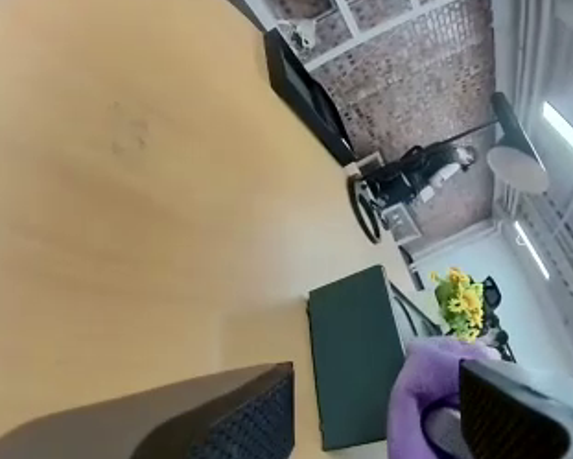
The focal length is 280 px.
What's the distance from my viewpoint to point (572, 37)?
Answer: The camera is 129.6 centimeters from point (572, 37).
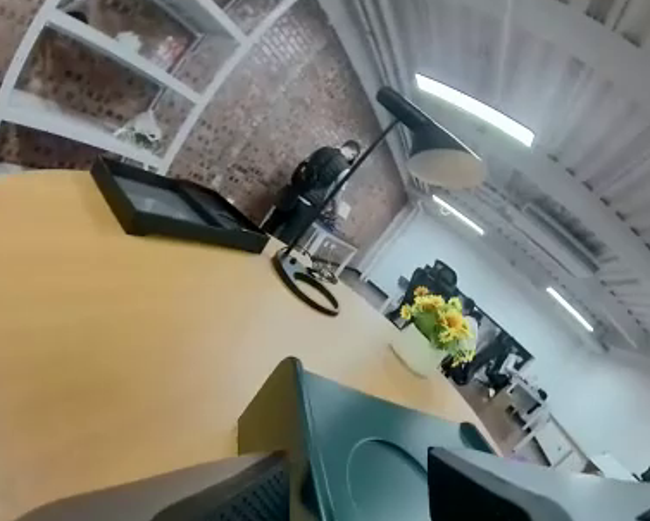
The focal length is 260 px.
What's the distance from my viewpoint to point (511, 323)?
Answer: The camera is 417.0 centimeters from point (511, 323).
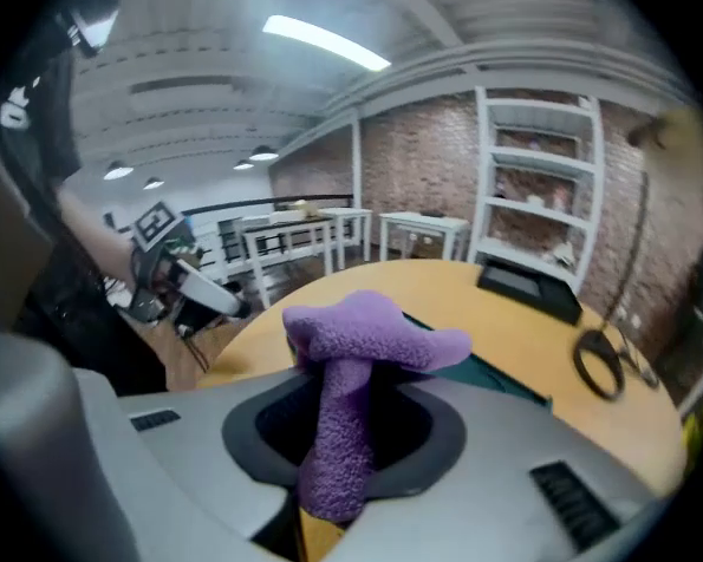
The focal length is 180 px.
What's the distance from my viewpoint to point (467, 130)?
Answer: The camera is 151.3 centimeters from point (467, 130).
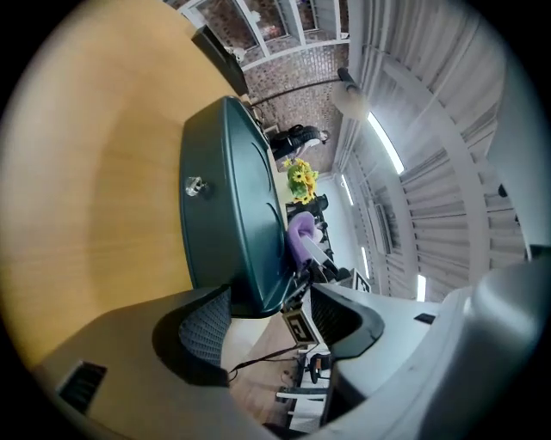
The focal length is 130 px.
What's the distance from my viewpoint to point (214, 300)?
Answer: The camera is 6.7 centimeters from point (214, 300).
